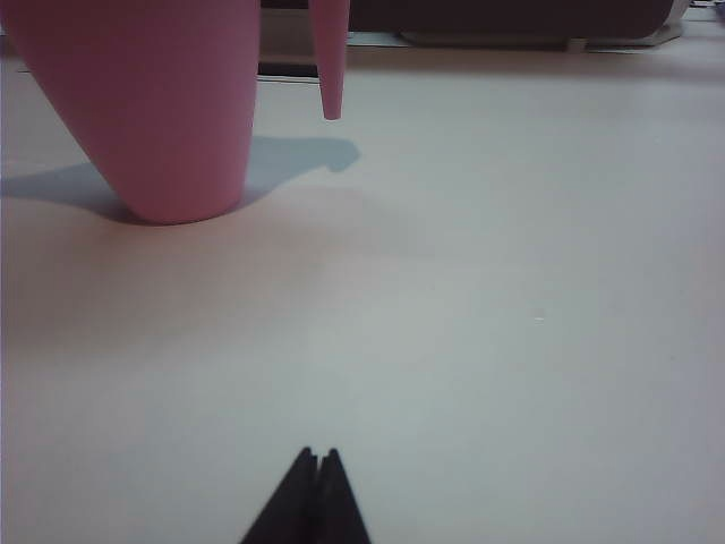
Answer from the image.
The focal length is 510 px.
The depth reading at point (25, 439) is 23.6 cm.
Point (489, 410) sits 24.9 cm from the camera.
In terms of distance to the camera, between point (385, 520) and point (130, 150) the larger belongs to point (130, 150).
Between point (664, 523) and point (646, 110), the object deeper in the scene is point (646, 110).
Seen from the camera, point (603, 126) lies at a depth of 51.6 cm.
